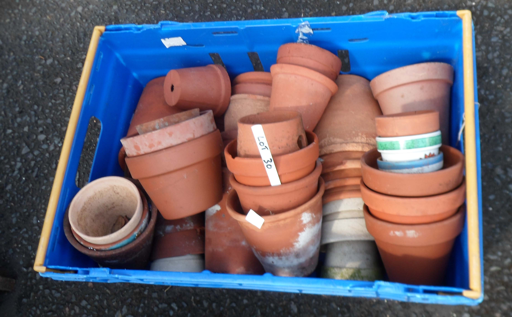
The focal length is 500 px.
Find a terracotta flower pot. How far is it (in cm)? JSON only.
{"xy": [228, 240], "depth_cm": 72.5}
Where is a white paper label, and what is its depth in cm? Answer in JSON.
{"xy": [265, 155], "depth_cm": 58.6}
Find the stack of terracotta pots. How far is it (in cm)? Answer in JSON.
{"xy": [414, 203], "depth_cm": 57.3}
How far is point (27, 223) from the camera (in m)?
0.973
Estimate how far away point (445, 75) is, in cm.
67.9
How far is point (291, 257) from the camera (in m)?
0.670
